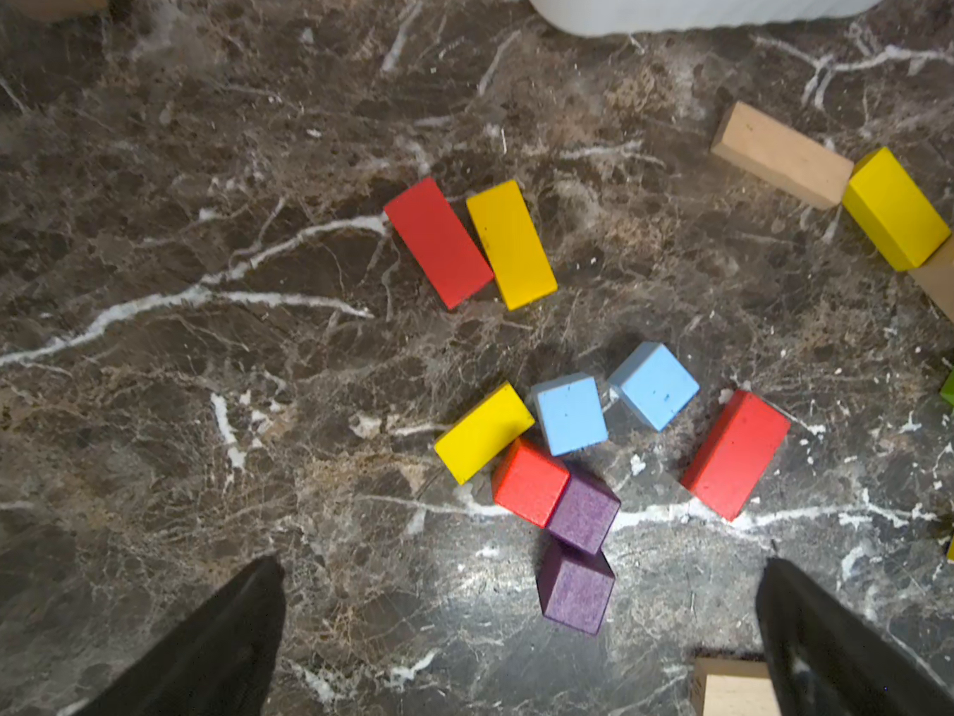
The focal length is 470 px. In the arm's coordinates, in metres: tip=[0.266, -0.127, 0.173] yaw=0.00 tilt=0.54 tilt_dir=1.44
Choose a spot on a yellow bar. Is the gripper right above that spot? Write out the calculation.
Yellow bar: pixel (498, 420)
Where the gripper would land: (498, 442)
Gap right in the picture ~ 0.000 m
Gap up in the picture ~ 0.011 m
Picture right, in the arm's axes = (cos(yaw), sin(yaw)) = (cos(0.00), sin(0.00)) = (1.000, 0.000)
Picture up, in the arm's axes = (-sin(yaw), cos(yaw)) = (0.000, 1.000)
Move = gap right * picture right + gap up * picture up = 0.000 * (1.000, 0.000) + 0.011 * (0.000, 1.000) = (0.000, 0.011) m
Goal = tip + move = (0.266, -0.127) + (0.000, 0.011) = (0.266, -0.116) m
Distance to move = sqrt(0.000**2 + 0.011**2) = 0.011 m
Lined up (within 0.02 m)? 0.011 < 0.02, so yes
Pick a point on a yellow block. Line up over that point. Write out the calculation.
Yellow block: pixel (498, 211)
Where the gripper would land: (498, 442)
Gap right in the picture ~ 0.001 m
Gap up in the picture ~ 0.113 m
Picture right, in the arm's axes = (cos(yaw), sin(yaw)) = (cos(0.00), sin(0.00)) = (1.000, 0.000)
Picture up, in the arm's axes = (-sin(yaw), cos(yaw)) = (0.000, 1.000)
Move = gap right * picture right + gap up * picture up = 0.001 * (1.000, 0.000) + 0.113 * (0.000, 1.000) = (0.001, 0.113) m
Goal = tip + move = (0.266, -0.127) + (0.001, 0.113) = (0.267, -0.014) m
Distance to move = sqrt(0.001**2 + 0.113**2) = 0.113 m
Lined up before the move (within 0.02 m)? 0.113 >= 0.02, so no
